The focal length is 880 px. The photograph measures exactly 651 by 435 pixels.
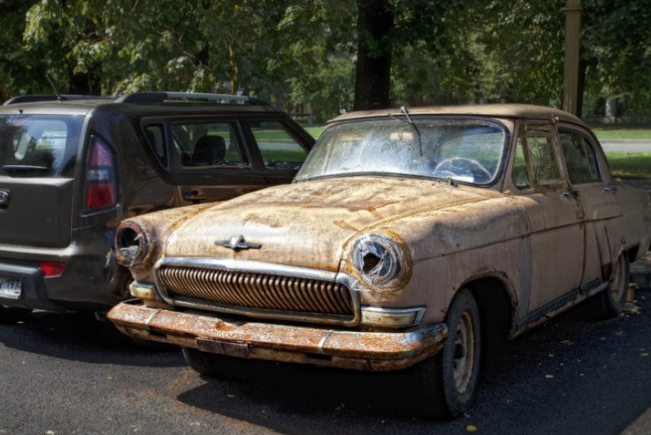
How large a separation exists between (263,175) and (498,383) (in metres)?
2.79

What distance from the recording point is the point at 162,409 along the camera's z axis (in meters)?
5.04

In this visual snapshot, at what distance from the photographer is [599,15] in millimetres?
13364

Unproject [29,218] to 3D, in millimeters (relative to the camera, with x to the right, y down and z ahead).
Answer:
(-2068, 6, 6087)

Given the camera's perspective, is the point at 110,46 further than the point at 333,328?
Yes

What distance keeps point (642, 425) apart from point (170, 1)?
29.3 feet

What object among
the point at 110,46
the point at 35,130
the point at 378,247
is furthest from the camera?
the point at 110,46

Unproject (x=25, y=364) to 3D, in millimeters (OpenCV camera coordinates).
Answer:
(-2080, 1016, 6007)

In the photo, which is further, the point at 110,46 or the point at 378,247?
the point at 110,46

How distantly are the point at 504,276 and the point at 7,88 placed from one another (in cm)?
1598

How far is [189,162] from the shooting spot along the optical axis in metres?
6.77

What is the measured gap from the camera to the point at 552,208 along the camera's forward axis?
5.84 m

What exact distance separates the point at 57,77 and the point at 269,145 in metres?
12.2

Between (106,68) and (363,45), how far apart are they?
3.61 meters

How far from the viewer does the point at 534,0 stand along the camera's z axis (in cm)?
1548

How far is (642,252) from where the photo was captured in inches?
304

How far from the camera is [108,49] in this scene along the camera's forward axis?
38.1 ft

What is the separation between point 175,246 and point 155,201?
4.34ft

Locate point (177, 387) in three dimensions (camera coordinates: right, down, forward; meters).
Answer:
(-0.94, 1.07, 5.52)

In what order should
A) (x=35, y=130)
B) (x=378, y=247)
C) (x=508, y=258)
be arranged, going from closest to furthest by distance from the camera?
1. (x=378, y=247)
2. (x=508, y=258)
3. (x=35, y=130)

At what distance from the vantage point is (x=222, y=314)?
492 cm

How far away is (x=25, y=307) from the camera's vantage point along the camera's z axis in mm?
6479

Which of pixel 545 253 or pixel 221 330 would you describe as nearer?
pixel 221 330
